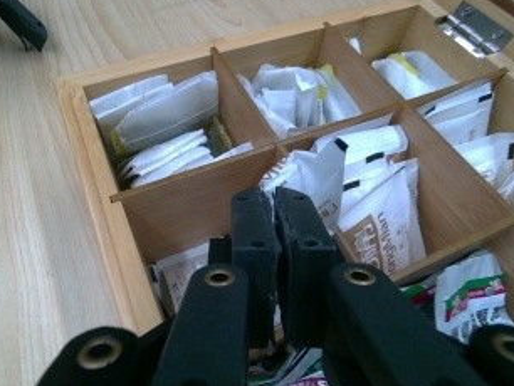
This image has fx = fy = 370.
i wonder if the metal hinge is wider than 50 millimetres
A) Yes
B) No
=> B)
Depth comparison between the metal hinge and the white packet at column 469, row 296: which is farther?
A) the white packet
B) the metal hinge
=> B)
